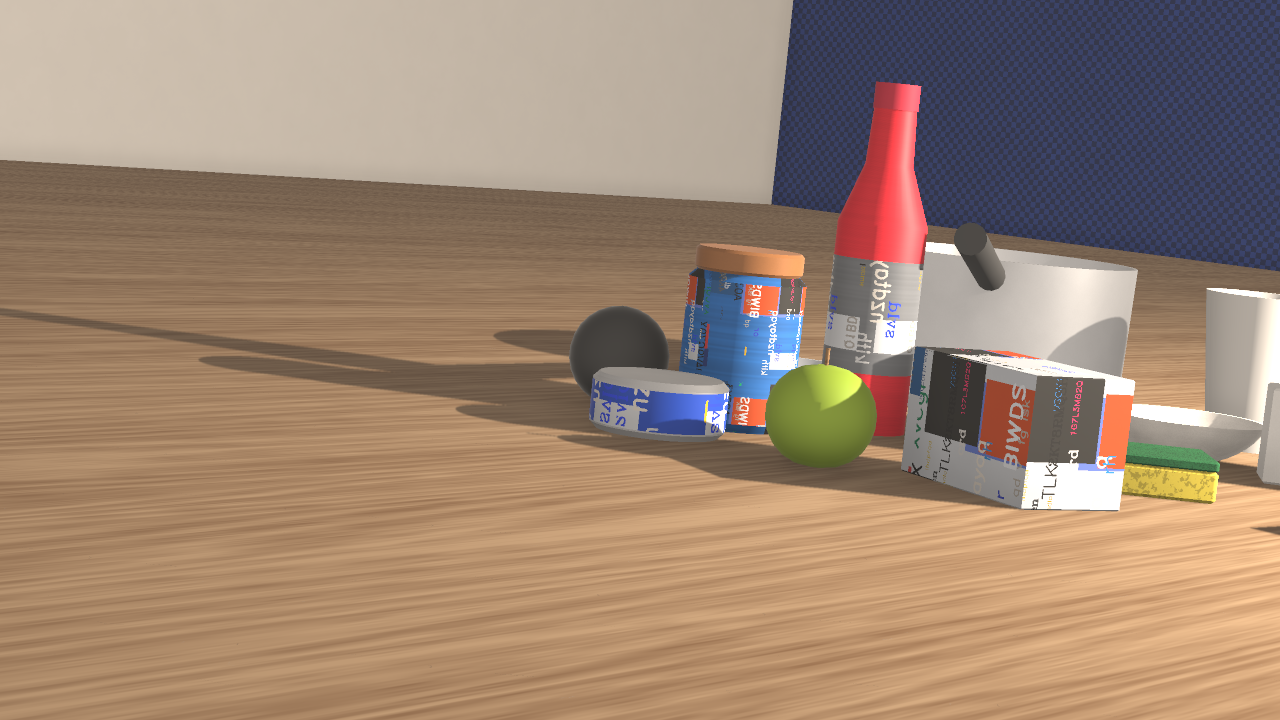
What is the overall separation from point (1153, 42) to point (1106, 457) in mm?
3830

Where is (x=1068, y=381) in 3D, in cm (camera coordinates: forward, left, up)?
(134.1, -23.7, -1.2)

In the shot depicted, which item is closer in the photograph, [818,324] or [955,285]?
[955,285]

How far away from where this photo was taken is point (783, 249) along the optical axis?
12.357 feet

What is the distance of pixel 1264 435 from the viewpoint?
1.577 metres

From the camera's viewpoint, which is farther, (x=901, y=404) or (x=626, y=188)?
(x=626, y=188)

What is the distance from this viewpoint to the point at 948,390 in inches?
55.32

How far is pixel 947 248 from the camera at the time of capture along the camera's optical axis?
193.8 cm

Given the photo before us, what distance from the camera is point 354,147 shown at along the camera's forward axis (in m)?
4.645

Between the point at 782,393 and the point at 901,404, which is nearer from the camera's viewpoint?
the point at 782,393

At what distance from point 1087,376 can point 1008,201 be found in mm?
3963

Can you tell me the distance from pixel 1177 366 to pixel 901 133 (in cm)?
87.5

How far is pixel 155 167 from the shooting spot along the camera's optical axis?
4288 millimetres

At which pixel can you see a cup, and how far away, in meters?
(1241, 352), 1.706 meters

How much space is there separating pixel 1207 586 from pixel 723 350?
44.6 cm

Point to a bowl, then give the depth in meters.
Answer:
[1190,435], 1.608 meters

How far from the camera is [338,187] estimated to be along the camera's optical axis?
169.14 inches

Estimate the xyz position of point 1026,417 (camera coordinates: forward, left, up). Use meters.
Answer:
(1.338, -0.213, -0.032)

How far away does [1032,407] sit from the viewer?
52.50 inches
